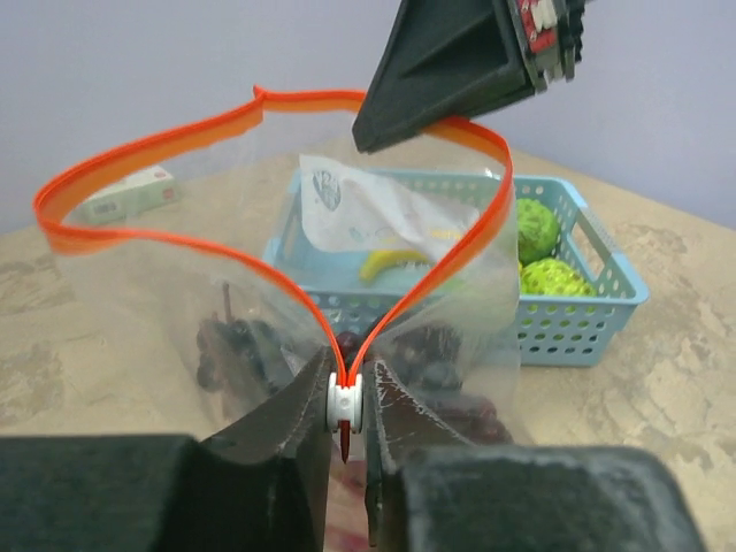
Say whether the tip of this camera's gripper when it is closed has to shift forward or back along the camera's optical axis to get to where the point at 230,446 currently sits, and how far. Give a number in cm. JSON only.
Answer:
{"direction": "back", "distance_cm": 7.8}

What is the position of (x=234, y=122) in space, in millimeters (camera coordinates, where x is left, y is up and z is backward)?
(60, 67, -191)

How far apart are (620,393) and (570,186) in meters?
0.219

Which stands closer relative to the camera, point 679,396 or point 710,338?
point 679,396

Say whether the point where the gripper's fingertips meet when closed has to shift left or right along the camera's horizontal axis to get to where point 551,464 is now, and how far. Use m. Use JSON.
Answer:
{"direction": "right", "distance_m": 0.022}

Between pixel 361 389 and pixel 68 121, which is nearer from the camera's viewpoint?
pixel 361 389

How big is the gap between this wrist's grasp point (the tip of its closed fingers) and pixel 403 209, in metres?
0.096

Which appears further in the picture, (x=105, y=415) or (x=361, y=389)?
(x=105, y=415)

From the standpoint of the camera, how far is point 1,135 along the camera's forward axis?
476mm

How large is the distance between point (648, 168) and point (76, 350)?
0.757 meters

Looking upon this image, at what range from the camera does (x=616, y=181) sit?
704 mm

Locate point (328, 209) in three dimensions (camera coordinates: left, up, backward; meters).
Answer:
(0.024, 0.037, -0.235)

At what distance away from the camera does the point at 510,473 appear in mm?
33

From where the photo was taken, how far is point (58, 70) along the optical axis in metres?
0.484

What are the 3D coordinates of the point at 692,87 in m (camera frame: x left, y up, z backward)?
(-0.423, 0.255, -0.586)

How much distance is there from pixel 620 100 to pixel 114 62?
2.239ft

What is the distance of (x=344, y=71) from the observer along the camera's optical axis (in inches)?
29.04

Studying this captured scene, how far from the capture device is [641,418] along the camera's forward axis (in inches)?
13.59

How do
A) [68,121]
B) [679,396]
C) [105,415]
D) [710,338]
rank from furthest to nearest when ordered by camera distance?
[68,121], [710,338], [679,396], [105,415]

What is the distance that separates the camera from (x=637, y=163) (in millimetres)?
671

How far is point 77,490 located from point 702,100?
758 mm

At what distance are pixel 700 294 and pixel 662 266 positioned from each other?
0.053m

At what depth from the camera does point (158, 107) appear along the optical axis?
0.568m

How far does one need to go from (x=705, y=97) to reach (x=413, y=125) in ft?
1.954

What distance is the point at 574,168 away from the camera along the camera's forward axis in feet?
2.455

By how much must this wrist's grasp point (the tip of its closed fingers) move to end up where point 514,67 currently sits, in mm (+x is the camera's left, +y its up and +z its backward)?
(-59, 101, -11)

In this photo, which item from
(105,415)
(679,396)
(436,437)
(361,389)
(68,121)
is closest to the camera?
(436,437)
